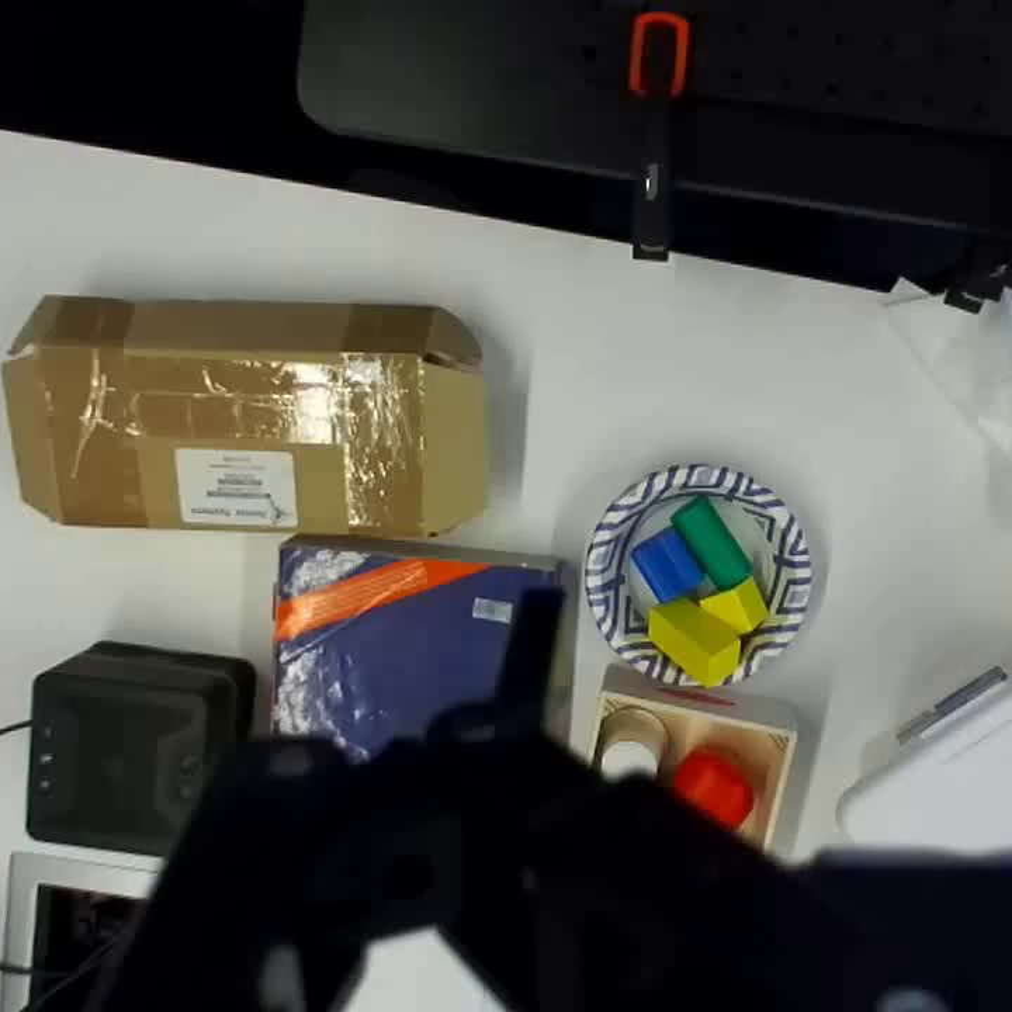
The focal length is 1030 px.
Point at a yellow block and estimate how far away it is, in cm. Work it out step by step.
Position in the image: (693, 637)
Edges: (657, 606), (733, 670)
Span in the image = sqrt((733 - 657)**2 + (670 - 606)**2) = 99 px
True span ~ 6.6 cm
Depth = focal length * true span / span in the image = 1030 * 6.6 / 99 = 68.7 cm
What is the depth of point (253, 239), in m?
0.703
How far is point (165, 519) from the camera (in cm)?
66.5
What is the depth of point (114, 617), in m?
0.740
